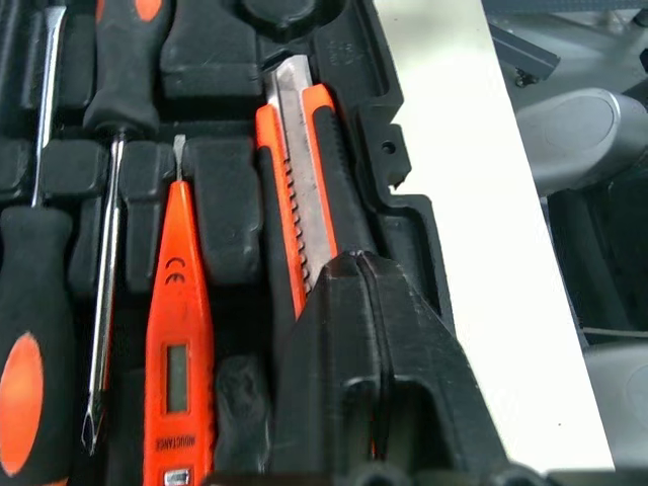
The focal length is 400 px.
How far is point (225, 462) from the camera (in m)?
0.100
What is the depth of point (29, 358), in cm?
9.7
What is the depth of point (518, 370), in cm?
13.9
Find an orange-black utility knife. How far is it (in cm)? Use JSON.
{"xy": [304, 163], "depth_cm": 13.1}
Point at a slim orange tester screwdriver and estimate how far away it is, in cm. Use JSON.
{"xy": [175, 304], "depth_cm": 10.9}
